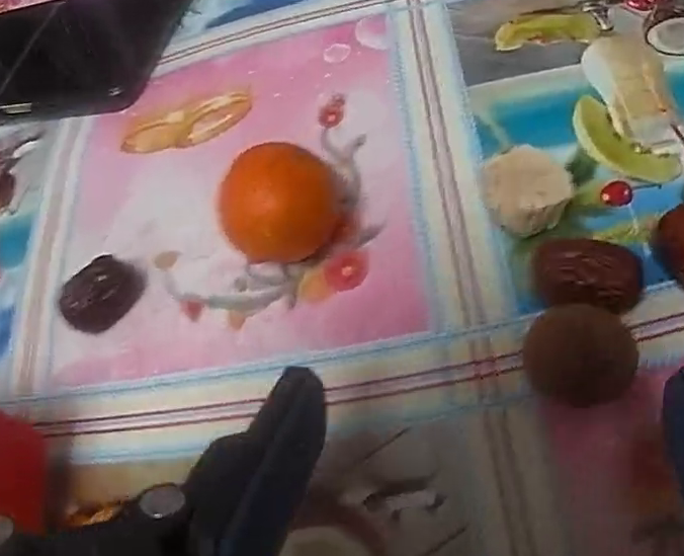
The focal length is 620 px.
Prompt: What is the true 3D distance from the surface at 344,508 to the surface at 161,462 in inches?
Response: Looks like 2.1 in.

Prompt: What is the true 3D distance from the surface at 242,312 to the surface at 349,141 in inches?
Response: Looks like 2.5 in.

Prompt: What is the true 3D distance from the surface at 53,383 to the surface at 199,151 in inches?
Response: Looks like 3.7 in.

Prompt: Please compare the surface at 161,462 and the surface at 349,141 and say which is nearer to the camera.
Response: The surface at 161,462 sits closer.

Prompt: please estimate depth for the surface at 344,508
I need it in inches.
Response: Its depth is about 5.6 in.

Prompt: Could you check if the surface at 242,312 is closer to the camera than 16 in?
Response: yes

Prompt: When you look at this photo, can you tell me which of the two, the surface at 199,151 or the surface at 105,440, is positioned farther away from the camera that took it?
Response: The surface at 199,151, I'd say.

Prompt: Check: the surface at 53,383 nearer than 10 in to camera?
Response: yes

